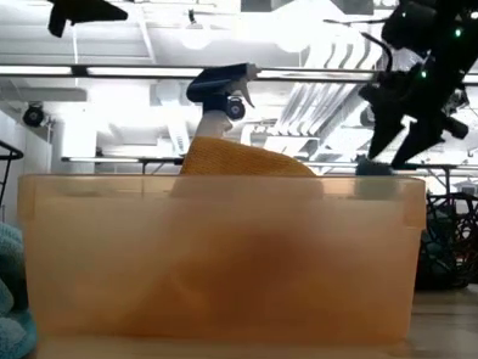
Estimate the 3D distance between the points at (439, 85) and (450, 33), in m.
0.065
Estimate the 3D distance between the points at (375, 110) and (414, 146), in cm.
12.7
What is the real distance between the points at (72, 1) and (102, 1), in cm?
4.1
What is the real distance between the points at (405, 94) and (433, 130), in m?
0.074
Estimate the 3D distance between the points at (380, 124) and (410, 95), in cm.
5.4
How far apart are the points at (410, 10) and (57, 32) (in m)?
0.501
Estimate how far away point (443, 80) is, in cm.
52.4
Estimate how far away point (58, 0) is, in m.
0.551
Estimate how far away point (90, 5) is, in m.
0.549
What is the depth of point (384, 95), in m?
0.521
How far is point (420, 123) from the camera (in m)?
0.612
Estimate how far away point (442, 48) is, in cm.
52.3
